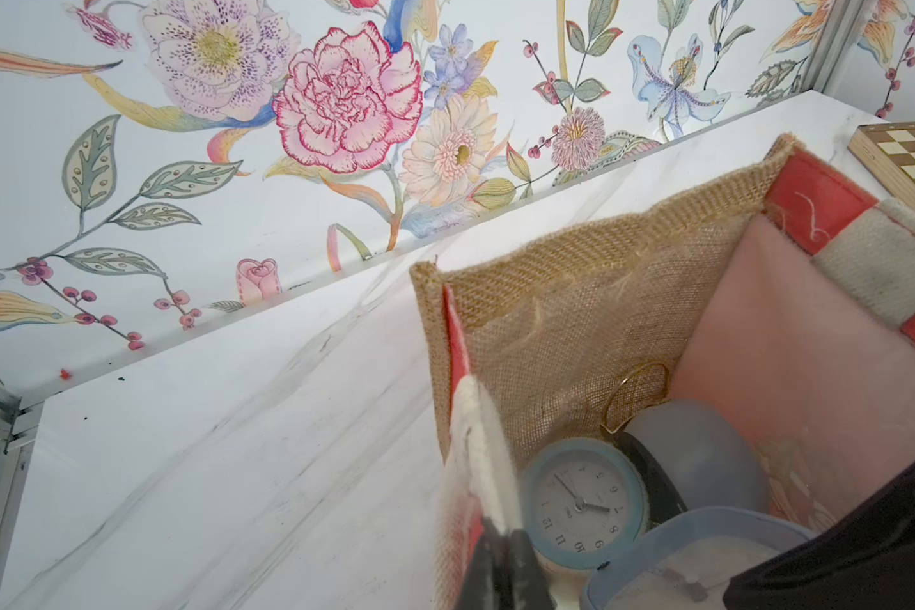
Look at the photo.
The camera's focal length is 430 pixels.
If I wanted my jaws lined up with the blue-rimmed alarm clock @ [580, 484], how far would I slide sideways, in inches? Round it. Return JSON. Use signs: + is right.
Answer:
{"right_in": 2}
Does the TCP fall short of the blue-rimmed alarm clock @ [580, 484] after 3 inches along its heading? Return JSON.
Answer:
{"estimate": true}
